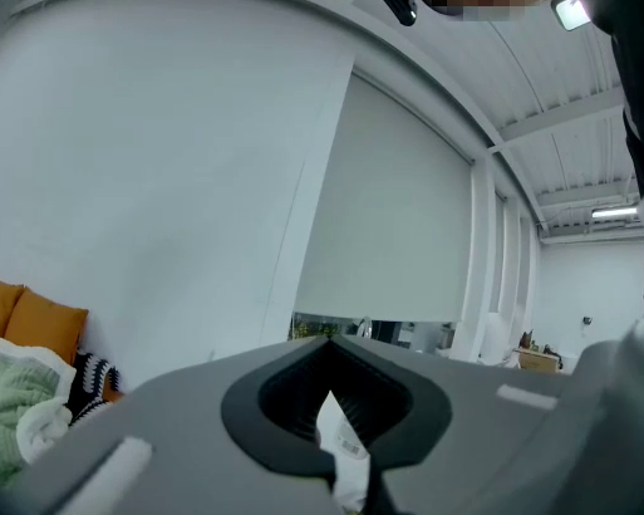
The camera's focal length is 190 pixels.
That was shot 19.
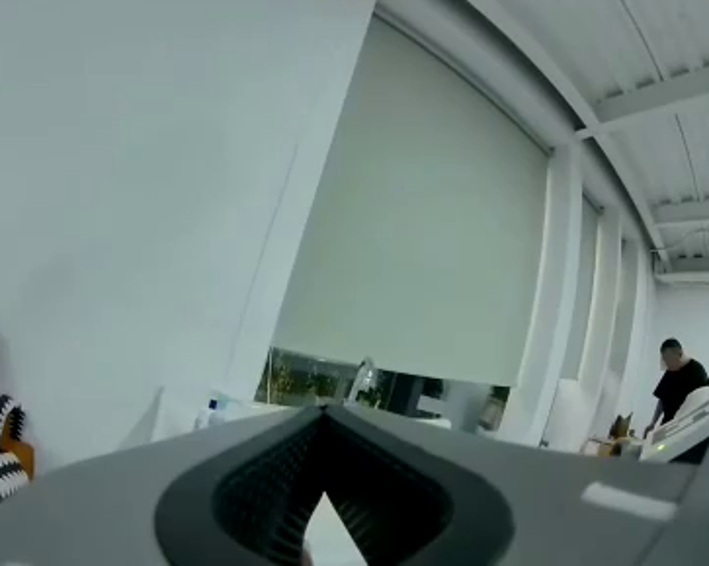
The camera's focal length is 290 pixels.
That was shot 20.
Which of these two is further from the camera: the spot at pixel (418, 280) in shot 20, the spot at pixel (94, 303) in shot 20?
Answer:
the spot at pixel (418, 280) in shot 20
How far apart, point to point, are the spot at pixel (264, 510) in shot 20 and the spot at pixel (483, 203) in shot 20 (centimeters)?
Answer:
162.3 cm
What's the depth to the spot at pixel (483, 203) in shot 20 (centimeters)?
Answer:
145.8 cm
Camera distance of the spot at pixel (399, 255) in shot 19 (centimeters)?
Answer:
109.2 cm
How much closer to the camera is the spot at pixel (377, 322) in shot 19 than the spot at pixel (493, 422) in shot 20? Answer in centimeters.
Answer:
80.4 cm
